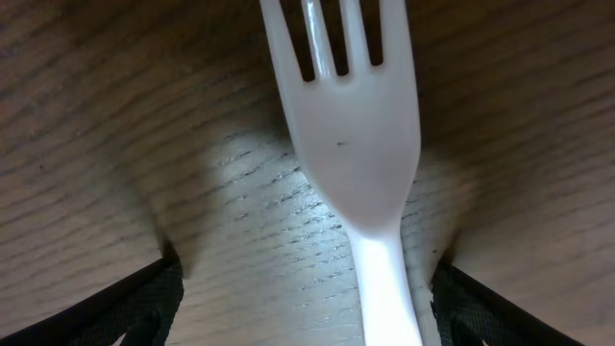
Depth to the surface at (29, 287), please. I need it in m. 0.10
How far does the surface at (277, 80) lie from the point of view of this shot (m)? 0.06
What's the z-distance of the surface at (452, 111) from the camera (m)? 0.06
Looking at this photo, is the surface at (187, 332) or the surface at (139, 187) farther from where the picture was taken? surface at (187, 332)
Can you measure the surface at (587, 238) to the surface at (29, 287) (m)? 0.17
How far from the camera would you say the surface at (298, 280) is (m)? 0.10
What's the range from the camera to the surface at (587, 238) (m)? 0.08
